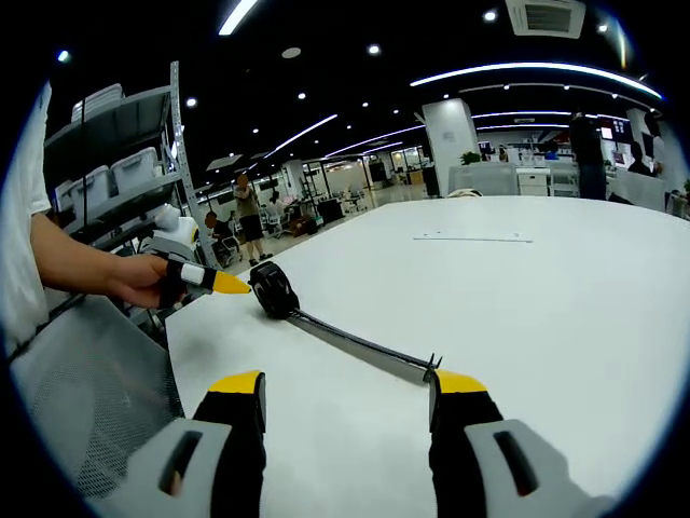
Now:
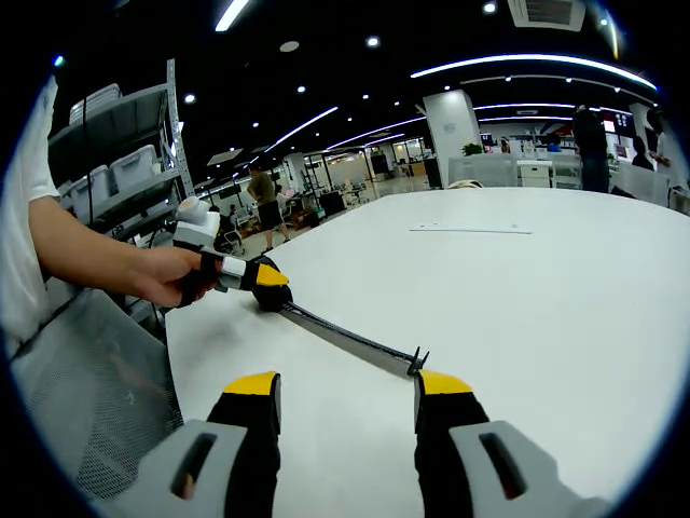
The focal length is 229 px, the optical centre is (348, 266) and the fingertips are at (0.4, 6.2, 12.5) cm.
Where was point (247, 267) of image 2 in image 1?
[251, 273]
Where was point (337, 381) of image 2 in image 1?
[350, 388]
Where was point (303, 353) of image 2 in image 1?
[312, 359]
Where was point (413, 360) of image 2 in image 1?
[428, 366]
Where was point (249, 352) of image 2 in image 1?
[254, 358]
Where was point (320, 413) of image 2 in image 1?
[332, 420]
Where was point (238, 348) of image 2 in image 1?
[243, 354]
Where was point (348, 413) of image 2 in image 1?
[362, 420]
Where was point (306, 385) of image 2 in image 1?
[314, 391]
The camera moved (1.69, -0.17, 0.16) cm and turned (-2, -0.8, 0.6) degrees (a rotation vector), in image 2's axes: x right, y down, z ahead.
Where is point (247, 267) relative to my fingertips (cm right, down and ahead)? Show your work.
Match in image 1: (251, 273)
Lens distortion: too large to triangulate
Depth by eye ≈ 30.8 cm
Right of the camera ≈ -14.7 cm
Down from the camera ≈ 0.1 cm
From the fingertips = (right, down, depth) - fingertips = (-14.7, 0.1, 30.8) - (0.4, 6.2, 12.5) = (-15.1, -6.1, 18.3) cm
Between the fingers? no
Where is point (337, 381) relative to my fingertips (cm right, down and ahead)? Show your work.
Match in image 1: (350, 388)
Lens distortion: too large to triangulate
Depth by eye ≈ 19.8 cm
Right of the camera ≈ -1.0 cm
Down from the camera ≈ 11.0 cm
From the fingertips = (right, down, depth) - fingertips = (-1.0, 11.0, 19.8) - (0.4, 6.2, 12.5) = (-1.4, 4.8, 7.3) cm
Between the fingers? no
